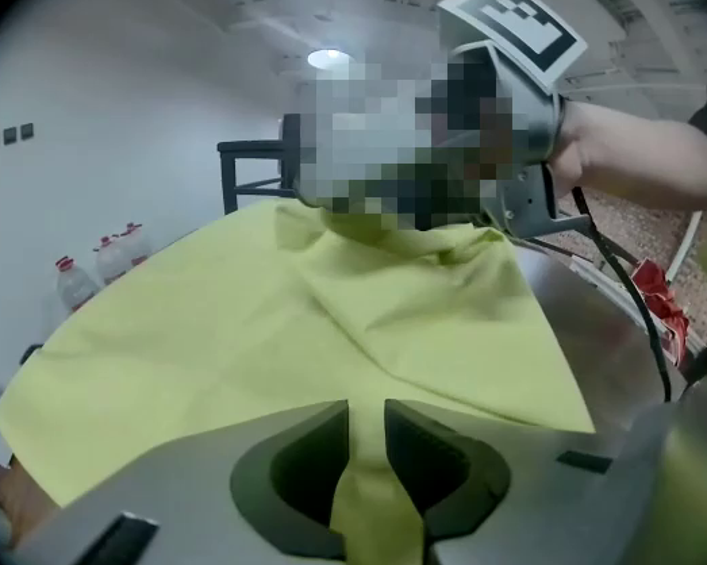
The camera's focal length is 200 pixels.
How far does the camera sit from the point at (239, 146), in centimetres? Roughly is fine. About 80 centimetres.
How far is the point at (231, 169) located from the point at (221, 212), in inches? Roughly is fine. About 80 inches.
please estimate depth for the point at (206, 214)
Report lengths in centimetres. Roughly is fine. About 218 centimetres.
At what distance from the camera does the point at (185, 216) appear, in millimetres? About 1869 millimetres.
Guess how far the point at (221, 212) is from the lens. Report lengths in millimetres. About 2440 millimetres.
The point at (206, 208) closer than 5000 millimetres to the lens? Yep.
